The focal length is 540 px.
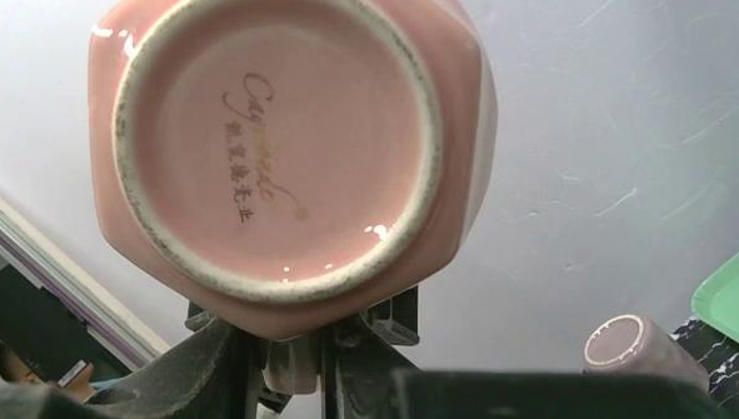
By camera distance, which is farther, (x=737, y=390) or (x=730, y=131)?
(x=730, y=131)

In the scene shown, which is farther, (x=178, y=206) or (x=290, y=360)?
(x=290, y=360)

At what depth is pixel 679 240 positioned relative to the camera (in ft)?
2.29

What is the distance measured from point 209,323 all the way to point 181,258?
30 millimetres

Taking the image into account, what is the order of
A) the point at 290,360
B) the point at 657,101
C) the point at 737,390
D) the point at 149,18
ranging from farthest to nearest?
the point at 657,101, the point at 737,390, the point at 290,360, the point at 149,18

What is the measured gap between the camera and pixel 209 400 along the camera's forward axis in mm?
82

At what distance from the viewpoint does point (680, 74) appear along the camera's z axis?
672 mm

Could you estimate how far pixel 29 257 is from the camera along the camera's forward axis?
2.168 feet

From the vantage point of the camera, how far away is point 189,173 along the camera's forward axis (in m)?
0.08

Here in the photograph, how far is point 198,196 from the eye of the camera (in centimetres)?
8.4

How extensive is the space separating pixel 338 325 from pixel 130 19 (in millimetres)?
67

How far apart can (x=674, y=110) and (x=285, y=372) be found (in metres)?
0.69

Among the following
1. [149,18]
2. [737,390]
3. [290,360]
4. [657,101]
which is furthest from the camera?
[657,101]

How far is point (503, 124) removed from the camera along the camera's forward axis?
26.62 inches

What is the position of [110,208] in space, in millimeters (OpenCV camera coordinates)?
(-42, 0, 84)

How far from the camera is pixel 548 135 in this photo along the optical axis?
67.9cm

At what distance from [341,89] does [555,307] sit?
68.7cm

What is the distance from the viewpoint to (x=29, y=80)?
0.67 m

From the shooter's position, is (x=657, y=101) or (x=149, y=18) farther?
(x=657, y=101)

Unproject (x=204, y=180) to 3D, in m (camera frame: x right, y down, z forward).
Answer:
(-0.026, -0.005, 0.083)

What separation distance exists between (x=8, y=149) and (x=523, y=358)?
73.3 cm

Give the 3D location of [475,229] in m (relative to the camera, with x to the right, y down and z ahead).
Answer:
(0.131, 0.026, 0.694)

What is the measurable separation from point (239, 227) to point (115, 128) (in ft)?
0.08
